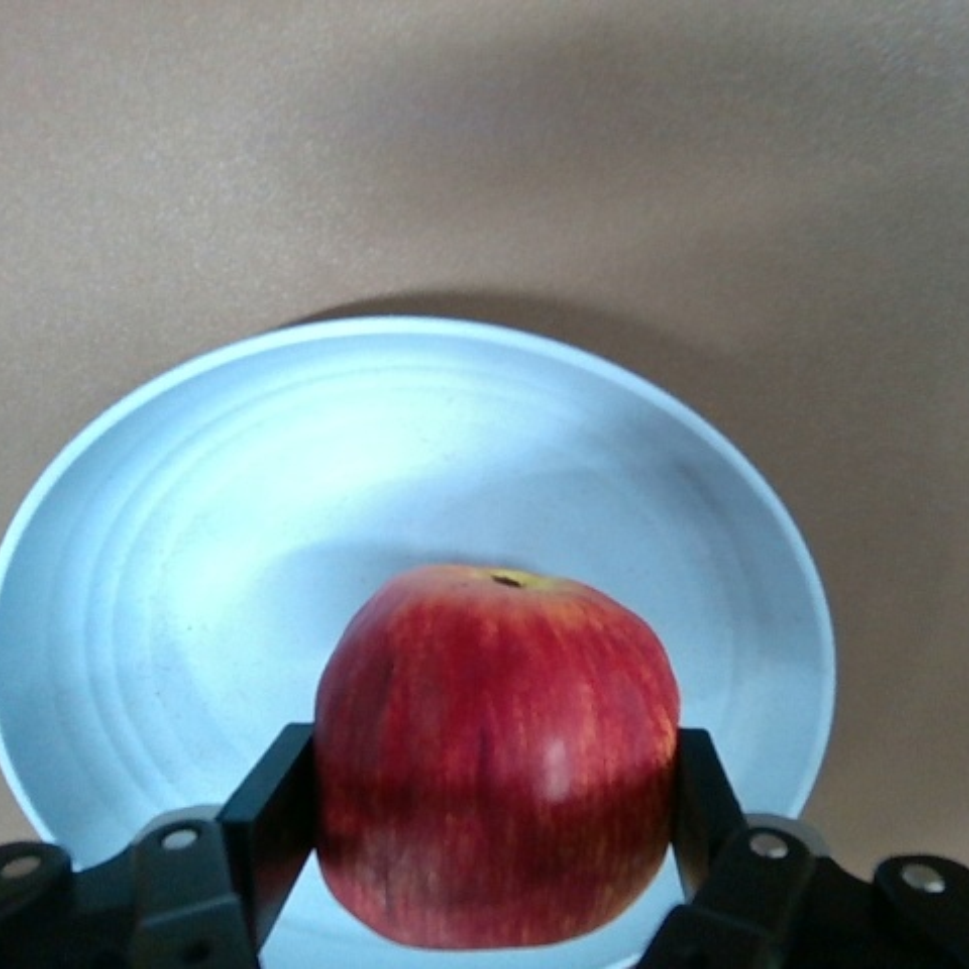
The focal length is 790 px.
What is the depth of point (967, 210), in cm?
17.0
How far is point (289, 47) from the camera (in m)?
0.152
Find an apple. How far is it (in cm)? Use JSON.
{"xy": [495, 758], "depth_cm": 12.3}
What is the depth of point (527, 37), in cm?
15.3
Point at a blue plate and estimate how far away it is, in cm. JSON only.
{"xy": [194, 566], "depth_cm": 18.6}
